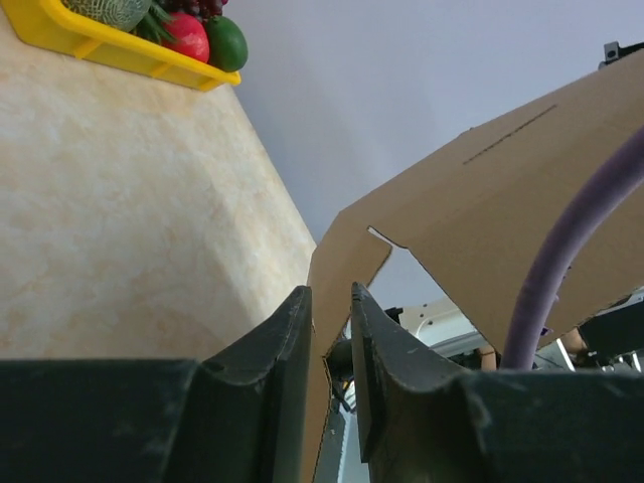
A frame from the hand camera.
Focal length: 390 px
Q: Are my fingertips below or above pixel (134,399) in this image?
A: Above.
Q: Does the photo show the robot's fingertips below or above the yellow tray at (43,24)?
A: Below.
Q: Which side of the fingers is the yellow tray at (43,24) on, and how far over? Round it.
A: Left 26 cm.
